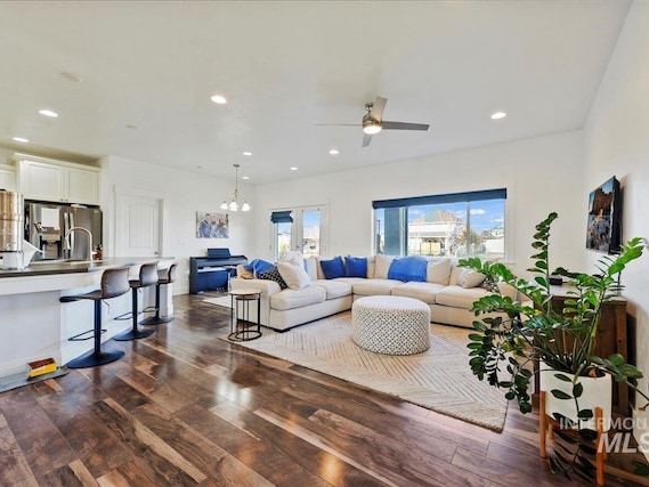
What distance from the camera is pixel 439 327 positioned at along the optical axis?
409cm

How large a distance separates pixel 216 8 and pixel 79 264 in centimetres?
293

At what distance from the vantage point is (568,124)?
12.5ft

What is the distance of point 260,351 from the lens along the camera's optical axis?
3208 mm

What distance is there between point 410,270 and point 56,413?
4.57m

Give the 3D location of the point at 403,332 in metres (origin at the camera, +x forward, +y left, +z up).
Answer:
(3.10, -0.83, -0.94)

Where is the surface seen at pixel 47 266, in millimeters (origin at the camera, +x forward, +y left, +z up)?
(2960, 2652, -219)

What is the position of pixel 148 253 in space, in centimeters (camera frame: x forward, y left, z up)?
(614, 353, -21)

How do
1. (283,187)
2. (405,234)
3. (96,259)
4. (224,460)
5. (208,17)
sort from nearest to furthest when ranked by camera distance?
1. (224,460)
2. (208,17)
3. (96,259)
4. (405,234)
5. (283,187)

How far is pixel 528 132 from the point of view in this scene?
4.14m

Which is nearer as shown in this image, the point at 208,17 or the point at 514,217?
the point at 208,17

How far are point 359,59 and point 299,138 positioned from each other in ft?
6.87

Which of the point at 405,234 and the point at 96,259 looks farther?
the point at 405,234

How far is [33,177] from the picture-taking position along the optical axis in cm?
501

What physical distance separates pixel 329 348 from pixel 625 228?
2761 mm

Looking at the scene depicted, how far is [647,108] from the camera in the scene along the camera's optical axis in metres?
1.70

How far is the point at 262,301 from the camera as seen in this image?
13.4 feet

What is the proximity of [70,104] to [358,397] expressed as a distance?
431 centimetres

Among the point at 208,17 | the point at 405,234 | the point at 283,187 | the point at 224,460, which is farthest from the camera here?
the point at 283,187

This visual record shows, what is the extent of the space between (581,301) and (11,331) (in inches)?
166

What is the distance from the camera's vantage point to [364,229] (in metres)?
6.22

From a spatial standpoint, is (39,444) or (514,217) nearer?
(39,444)

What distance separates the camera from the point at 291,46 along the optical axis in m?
2.34
